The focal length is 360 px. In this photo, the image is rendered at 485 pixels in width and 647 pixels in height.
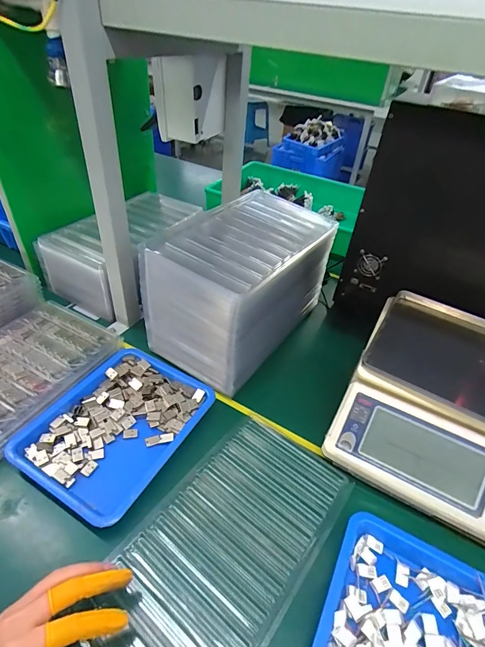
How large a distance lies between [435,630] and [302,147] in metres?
2.559

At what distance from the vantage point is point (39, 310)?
0.606 m

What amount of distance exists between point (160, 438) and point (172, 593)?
16.9cm

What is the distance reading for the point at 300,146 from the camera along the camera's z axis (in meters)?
2.454

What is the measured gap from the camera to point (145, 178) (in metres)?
1.118

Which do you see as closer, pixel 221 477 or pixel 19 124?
pixel 221 477

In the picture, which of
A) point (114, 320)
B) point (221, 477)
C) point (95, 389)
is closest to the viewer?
point (221, 477)

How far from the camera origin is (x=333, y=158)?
260.9 cm

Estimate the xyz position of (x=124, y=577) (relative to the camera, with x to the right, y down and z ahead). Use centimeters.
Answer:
(-10.5, 22.6, 32.4)

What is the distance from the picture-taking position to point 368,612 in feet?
1.149

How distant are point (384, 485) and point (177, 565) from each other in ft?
0.817

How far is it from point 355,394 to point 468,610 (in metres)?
0.233

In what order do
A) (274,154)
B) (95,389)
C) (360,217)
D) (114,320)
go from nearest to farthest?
1. (95,389)
2. (360,217)
3. (114,320)
4. (274,154)

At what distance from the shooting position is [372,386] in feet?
1.527

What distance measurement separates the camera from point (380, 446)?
446 mm

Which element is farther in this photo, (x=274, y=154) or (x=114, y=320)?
(x=274, y=154)

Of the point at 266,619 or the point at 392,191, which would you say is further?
the point at 392,191

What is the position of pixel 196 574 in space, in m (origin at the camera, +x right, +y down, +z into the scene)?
(-0.047, 0.257, 0.372)

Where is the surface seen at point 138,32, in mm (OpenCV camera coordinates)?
(-107, -298, 372)

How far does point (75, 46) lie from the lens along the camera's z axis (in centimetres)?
48.1

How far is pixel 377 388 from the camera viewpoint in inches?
18.28

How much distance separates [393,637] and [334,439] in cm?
19.1

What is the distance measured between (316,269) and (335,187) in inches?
22.23
